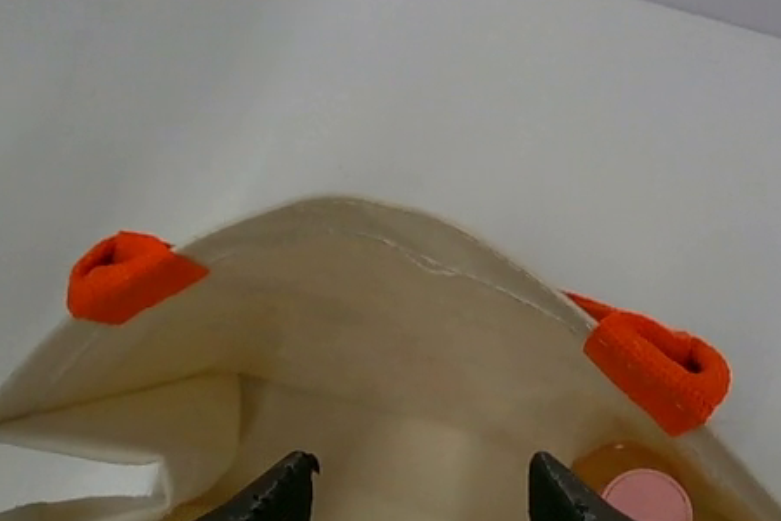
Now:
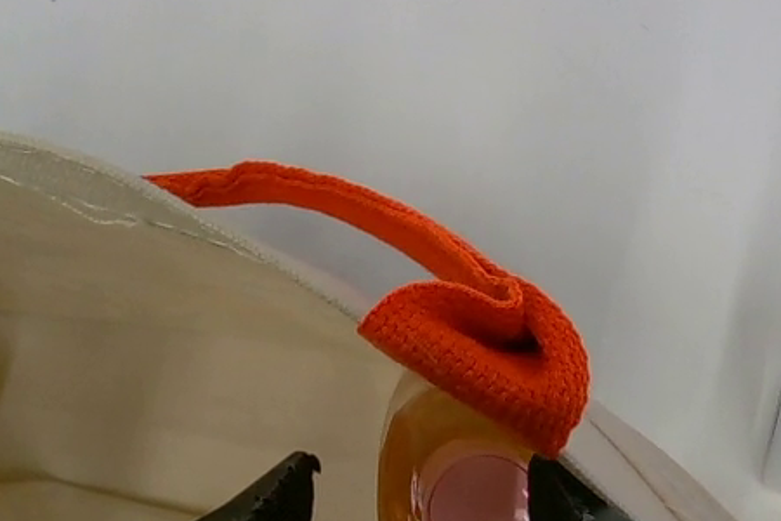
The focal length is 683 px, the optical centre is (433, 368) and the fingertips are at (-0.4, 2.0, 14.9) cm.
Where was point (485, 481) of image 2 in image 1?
[638, 498]
